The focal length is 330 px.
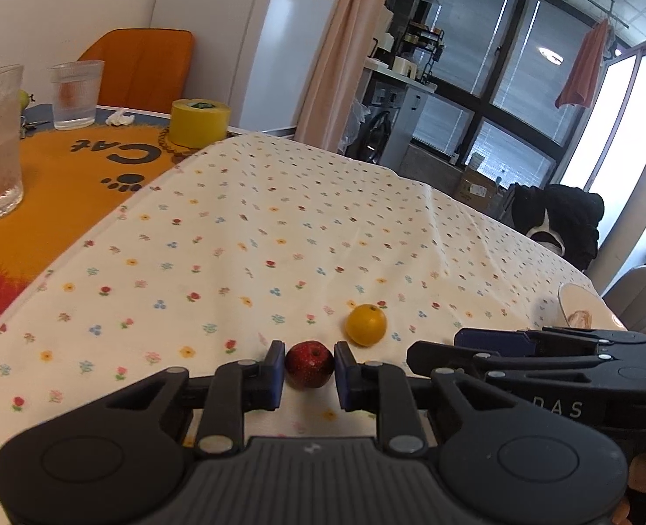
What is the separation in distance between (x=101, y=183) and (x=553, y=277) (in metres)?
0.60

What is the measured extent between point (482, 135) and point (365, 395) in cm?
287.5

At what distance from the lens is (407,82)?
170.4 centimetres

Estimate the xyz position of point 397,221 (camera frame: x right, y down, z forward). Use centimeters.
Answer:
(8.4, -4.6, 35.7)

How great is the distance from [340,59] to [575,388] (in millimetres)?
1198

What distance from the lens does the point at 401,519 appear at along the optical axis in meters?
0.04

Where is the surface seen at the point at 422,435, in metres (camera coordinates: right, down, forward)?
(0.022, 0.038, 0.062)

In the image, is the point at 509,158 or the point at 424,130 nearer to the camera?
the point at 509,158

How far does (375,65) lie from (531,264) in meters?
1.31

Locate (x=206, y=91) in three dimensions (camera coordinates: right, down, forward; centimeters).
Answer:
(-33.6, -50.6, 81.9)

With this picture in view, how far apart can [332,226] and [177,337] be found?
0.18 meters

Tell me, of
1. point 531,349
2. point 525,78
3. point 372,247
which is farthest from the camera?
point 525,78

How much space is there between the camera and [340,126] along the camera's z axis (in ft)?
4.00

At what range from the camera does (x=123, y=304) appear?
0.16m

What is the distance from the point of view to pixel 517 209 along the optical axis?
3.540ft

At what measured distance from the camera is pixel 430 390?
0.296 feet

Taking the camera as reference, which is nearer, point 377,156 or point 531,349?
point 531,349

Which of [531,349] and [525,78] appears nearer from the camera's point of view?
[531,349]

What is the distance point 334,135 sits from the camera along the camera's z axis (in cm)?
122.2

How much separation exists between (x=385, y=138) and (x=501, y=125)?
116.0 centimetres

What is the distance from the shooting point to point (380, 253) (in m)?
0.29

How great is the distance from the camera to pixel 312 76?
100.8 centimetres

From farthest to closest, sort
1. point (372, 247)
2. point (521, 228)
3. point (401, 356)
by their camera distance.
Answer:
point (521, 228), point (372, 247), point (401, 356)
